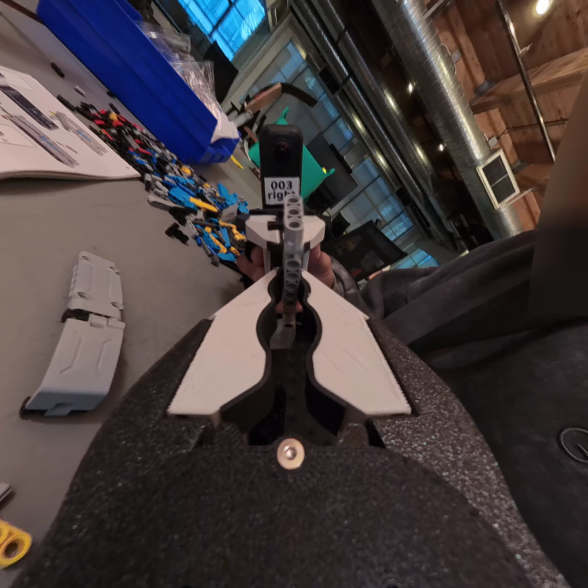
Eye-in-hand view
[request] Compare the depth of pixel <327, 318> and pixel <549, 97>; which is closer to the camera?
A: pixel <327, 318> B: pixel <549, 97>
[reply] A
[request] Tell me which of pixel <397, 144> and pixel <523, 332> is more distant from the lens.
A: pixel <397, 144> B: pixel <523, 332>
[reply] A
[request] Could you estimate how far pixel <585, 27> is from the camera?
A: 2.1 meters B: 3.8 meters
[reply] A
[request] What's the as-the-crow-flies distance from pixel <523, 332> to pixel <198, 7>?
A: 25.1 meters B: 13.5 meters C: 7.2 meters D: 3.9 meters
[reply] C
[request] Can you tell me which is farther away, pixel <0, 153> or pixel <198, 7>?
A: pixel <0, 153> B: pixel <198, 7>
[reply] B
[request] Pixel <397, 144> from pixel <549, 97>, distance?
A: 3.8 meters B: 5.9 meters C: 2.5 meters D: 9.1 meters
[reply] C
